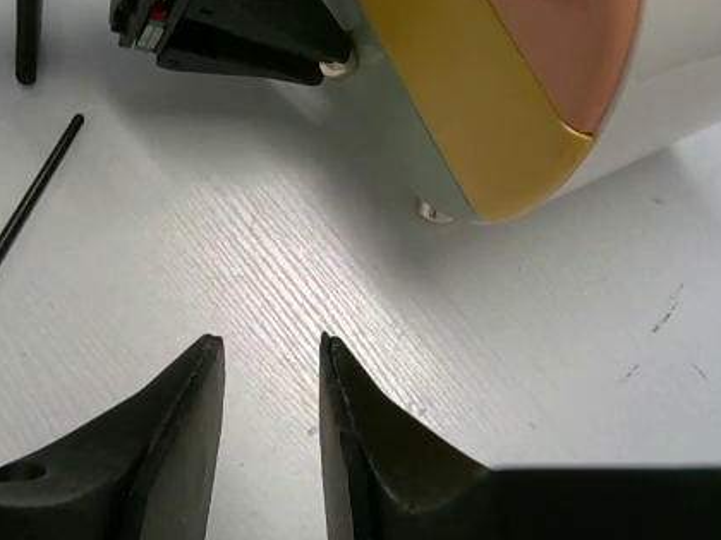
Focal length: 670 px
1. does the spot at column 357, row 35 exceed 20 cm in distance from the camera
Yes.
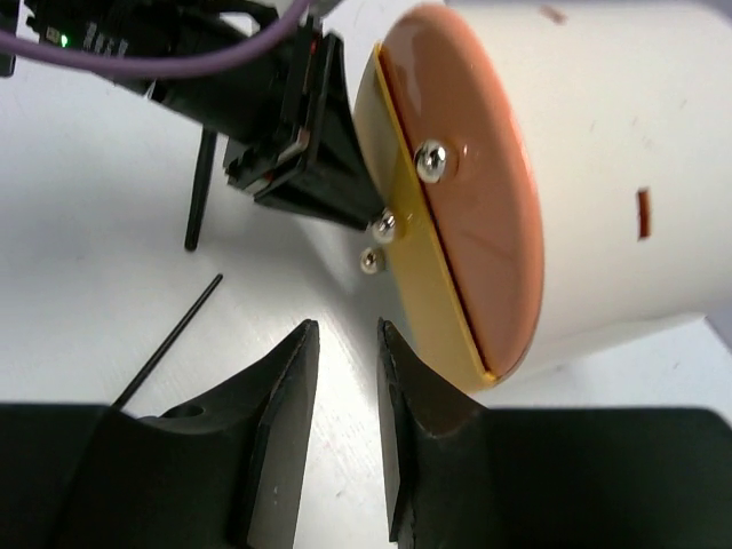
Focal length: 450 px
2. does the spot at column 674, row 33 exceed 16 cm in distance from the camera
Yes.
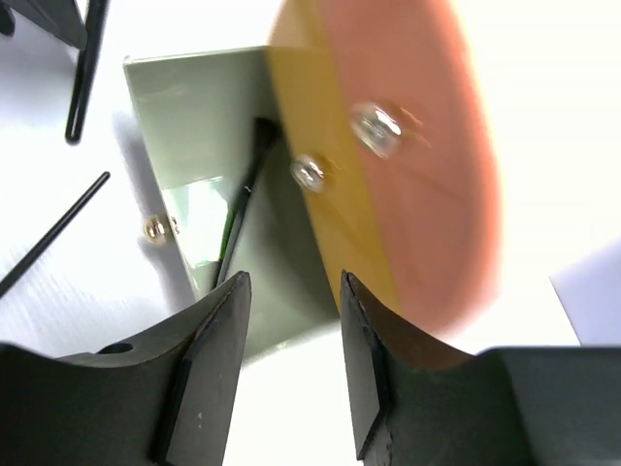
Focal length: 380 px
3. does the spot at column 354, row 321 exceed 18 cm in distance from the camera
No.
